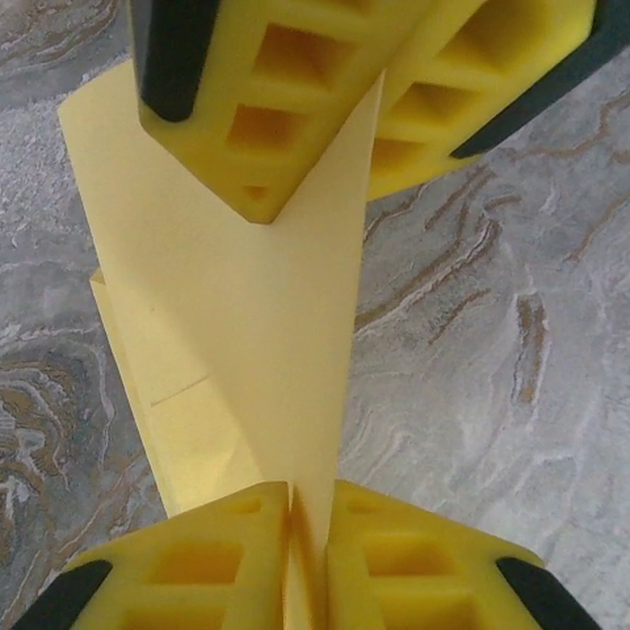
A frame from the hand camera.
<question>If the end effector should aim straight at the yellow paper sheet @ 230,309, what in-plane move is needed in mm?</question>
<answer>Aiming the tool tip at the yellow paper sheet @ 230,309 without moving forward requires 16 millimeters left and 22 millimeters up.</answer>
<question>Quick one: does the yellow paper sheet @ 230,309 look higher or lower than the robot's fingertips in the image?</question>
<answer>The yellow paper sheet @ 230,309 is higher in the image.</answer>
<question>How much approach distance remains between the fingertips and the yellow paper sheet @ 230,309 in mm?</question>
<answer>The gripper's remaining advance to be level with the yellow paper sheet @ 230,309 is 39 millimeters.</answer>
